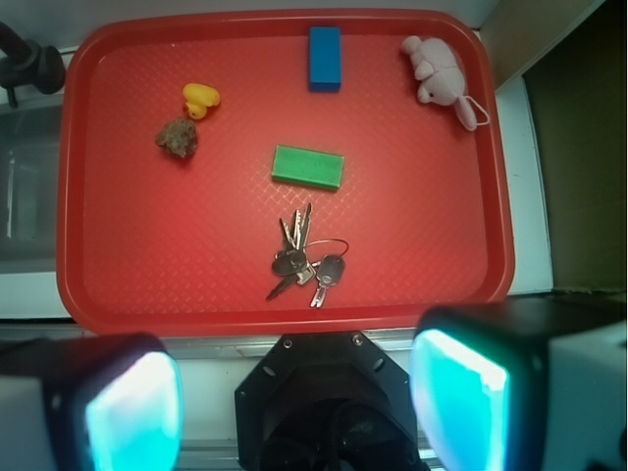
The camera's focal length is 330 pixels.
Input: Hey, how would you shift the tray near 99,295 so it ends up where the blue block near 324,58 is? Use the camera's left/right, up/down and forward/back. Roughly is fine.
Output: Right by 20 cm / up by 22 cm / forward by 1 cm.
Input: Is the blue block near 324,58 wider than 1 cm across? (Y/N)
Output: Y.
